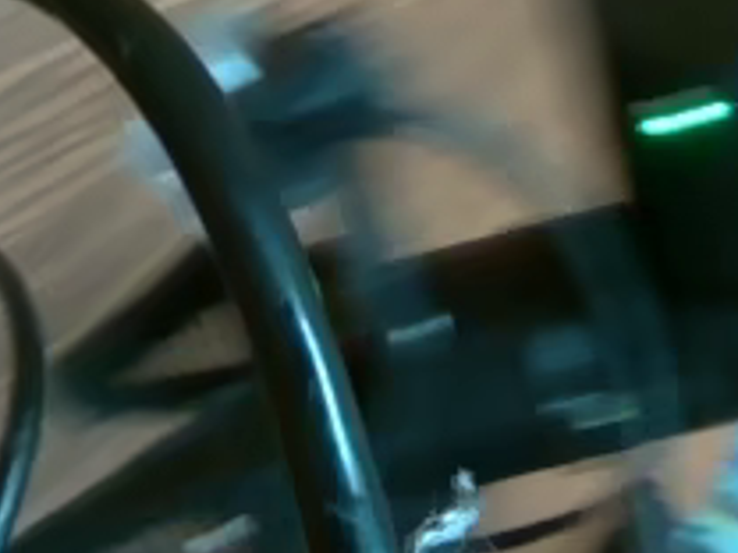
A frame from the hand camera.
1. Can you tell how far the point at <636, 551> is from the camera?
~0.630 m
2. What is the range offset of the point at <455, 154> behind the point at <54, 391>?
~0.171 m
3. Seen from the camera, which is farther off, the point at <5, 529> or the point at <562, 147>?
the point at <562, 147>
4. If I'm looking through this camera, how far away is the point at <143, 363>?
~0.311 m
